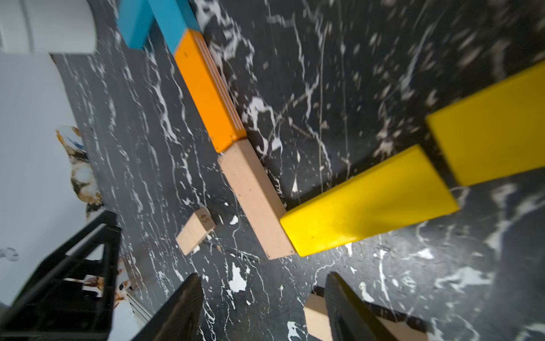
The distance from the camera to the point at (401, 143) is 0.097 m.
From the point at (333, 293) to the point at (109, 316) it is 0.174 m.
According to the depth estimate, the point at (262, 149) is 0.149 m from the camera.
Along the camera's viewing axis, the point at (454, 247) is 0.096 m out.
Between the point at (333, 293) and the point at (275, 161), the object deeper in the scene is the point at (275, 161).
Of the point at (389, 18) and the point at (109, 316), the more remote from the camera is the point at (109, 316).
